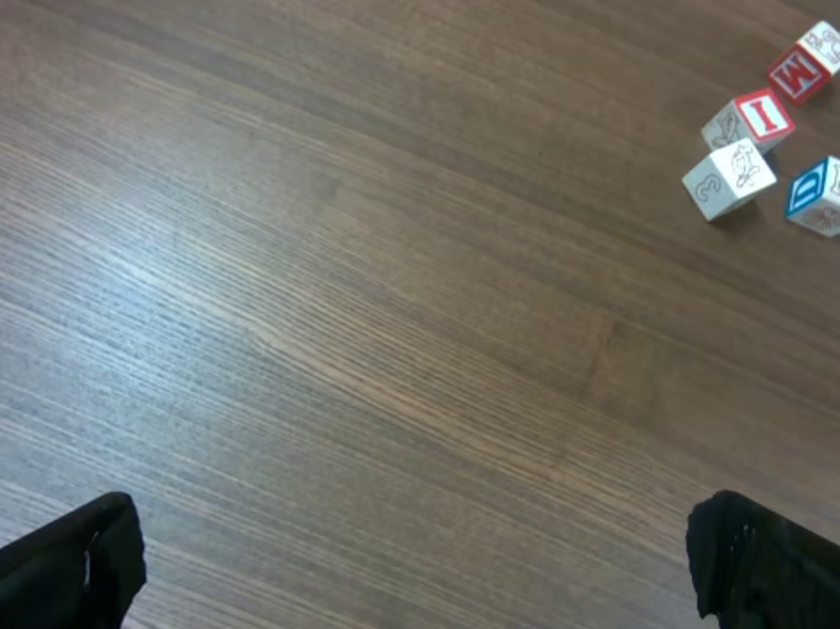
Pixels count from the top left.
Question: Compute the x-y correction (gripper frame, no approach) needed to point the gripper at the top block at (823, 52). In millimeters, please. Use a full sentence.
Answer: The sideways and vertical offset from the gripper's axis to the top block at (823, 52) is 246 mm to the right and 64 mm up.

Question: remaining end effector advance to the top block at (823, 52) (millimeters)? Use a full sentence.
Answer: Projected onto the approach axis, the distance from the fingertips to the top block at (823, 52) comes to 320 mm.

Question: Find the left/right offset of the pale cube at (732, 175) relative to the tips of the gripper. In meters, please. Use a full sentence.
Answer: Relative to the jaws, the side-to-side position of the pale cube at (732, 175) is 0.169 m to the right.

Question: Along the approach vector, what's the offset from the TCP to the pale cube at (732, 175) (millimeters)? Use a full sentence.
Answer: For the fingertips to be even with the pale cube at (732, 175), the arm must advance 248 mm.

